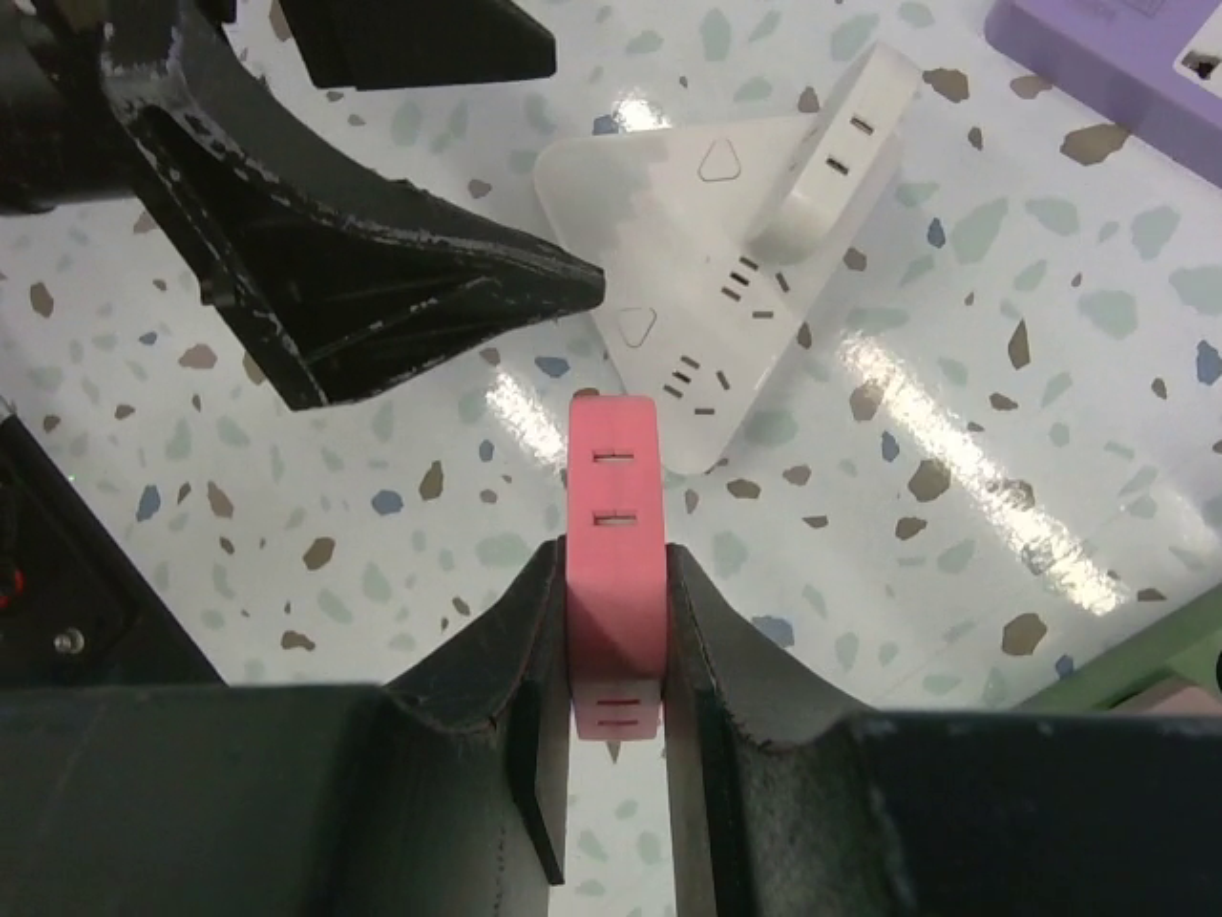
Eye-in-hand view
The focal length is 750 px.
The pink plug at (613, 476) — real length? Answer in cm. Number only.
6.3

